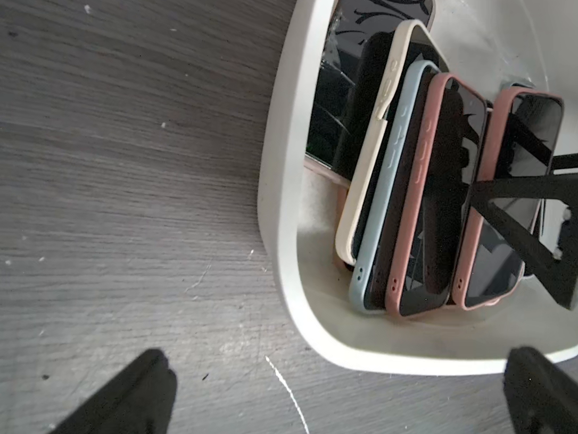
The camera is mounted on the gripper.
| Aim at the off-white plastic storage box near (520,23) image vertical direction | up |
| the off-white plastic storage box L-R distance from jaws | right 177 mm |
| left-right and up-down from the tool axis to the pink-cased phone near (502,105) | right 113 mm; up 16 mm |
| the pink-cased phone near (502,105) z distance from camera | 238 mm |
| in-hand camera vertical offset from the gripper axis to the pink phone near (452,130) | up 6 mm |
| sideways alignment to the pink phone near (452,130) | right 77 mm |
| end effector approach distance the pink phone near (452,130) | 151 mm |
